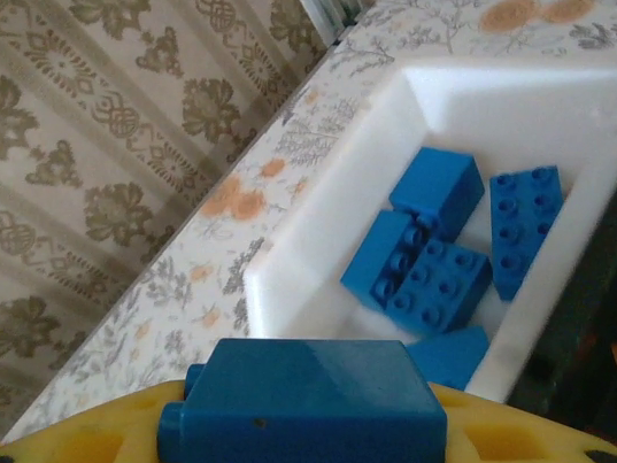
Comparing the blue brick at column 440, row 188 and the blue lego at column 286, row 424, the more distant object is the blue brick.
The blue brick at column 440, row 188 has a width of 43 millimetres.
